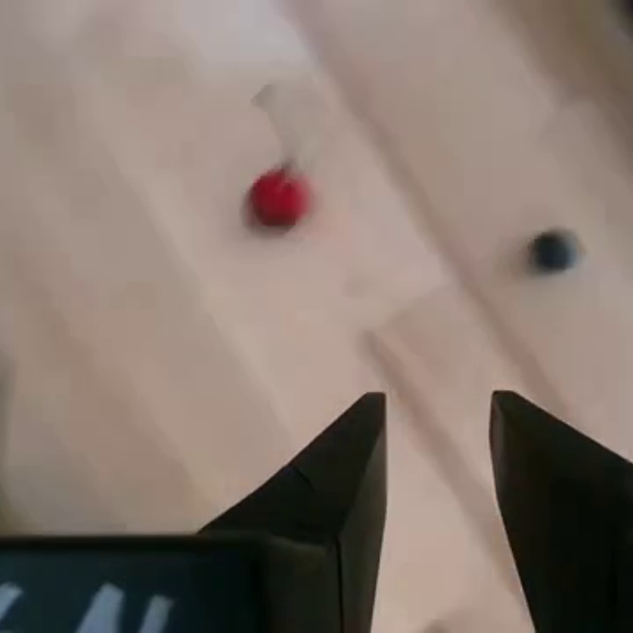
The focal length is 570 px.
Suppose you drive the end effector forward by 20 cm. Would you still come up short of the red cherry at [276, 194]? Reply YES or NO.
NO
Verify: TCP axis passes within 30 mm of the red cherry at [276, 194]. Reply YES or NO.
NO
